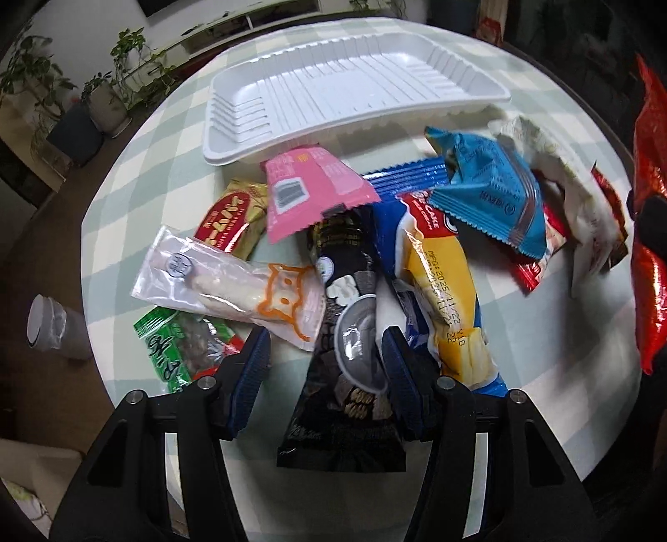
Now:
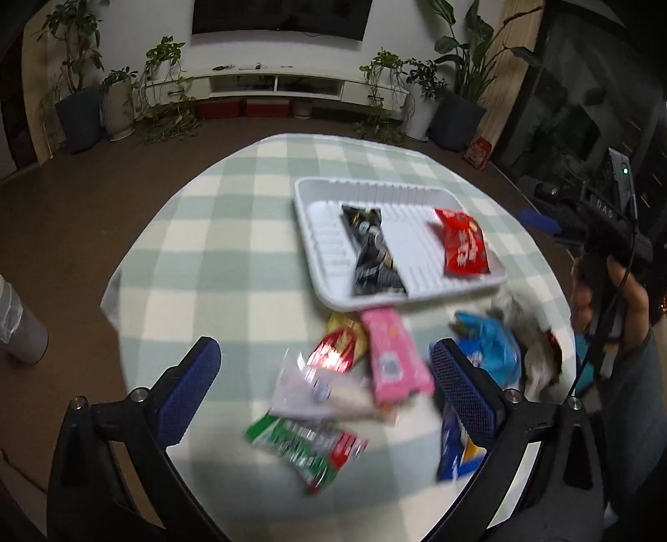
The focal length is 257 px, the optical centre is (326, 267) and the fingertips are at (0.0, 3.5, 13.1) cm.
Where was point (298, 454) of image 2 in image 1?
[162, 358]
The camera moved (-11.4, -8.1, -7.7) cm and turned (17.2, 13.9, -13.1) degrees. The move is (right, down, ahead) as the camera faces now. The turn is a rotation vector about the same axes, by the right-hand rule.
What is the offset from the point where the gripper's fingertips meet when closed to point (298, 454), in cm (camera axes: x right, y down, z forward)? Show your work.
In image 1: (162, 358)
Lens distortion: too large to triangulate
Depth: about 16.1 cm
Right of the camera: about -2.2 cm
Down from the camera: about 14.6 cm
From the fingertips = (right, down, depth) - fingertips = (-2.2, 14.6, 16.1) - (0.0, 3.5, 13.1) = (-2.2, 11.1, 3.0) cm
Between the fingers? no
